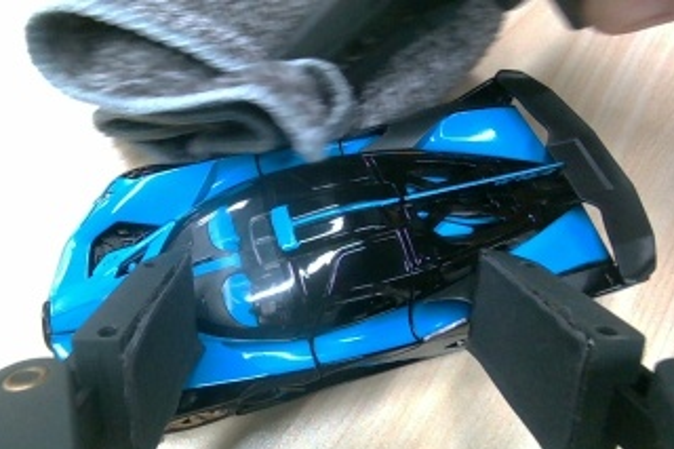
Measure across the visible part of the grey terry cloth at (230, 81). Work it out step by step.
Physical size ≈ 11.5 cm
Edge pixels: (49, 81), (456, 81)
Apparent size = 456 - 49 = 407 px
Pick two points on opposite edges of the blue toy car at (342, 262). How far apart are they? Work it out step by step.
Physical size ≈ 5.7 cm
Edge pixels: (315, 162), (372, 372)
Apparent size = √((372 - 315)² + (372 - 162)²) = 218 px
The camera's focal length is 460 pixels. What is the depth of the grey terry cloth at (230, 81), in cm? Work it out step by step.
Depth = focal length · physical size / apparent size = 460 · 11.5 / 407 = 13.0 cm
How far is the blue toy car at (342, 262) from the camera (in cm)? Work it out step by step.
Depth = focal length · physical size / apparent size = 460 · 5.7 / 218 = 12.0 cm
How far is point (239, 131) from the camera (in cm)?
12.7
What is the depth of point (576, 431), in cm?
6.6
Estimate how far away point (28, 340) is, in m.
0.127
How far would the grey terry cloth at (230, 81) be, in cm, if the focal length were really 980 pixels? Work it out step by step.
Depth = focal length · physical size / apparent size = 980 · 11.5 / 407 = 27.7 cm
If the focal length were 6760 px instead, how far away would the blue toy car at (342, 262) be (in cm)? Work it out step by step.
Depth = focal length · physical size / apparent size = 6760 · 5.7 / 218 = 176.8 cm
